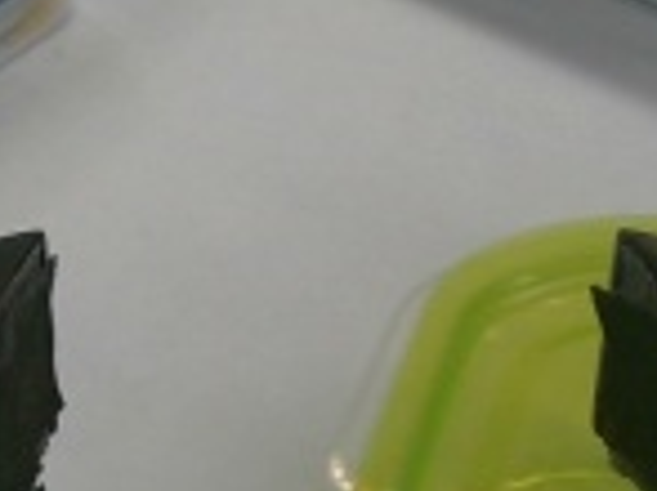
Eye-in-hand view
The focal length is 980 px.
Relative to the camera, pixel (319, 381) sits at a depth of 226 millimetres.
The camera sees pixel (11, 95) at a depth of 279 millimetres.
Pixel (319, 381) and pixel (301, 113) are 86 millimetres apart.
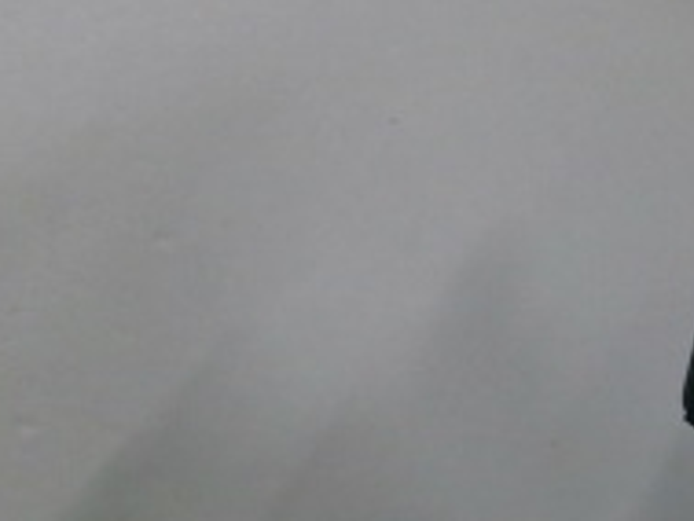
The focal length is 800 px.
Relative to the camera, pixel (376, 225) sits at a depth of 155 millimetres.
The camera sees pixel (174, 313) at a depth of 143 millimetres.
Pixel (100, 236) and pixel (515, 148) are 85 millimetres apart.
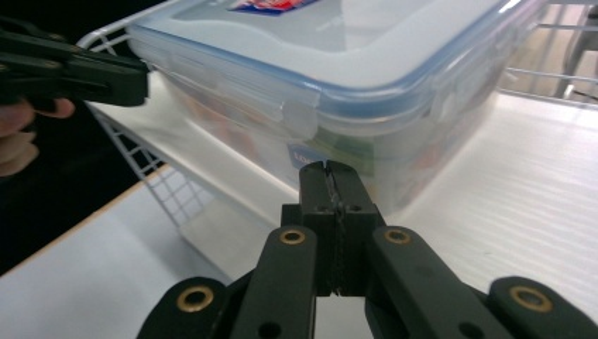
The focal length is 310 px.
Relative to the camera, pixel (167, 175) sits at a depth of 508 millimetres.
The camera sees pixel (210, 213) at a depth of 415 millimetres.
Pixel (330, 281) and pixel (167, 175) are 480 millimetres apart.
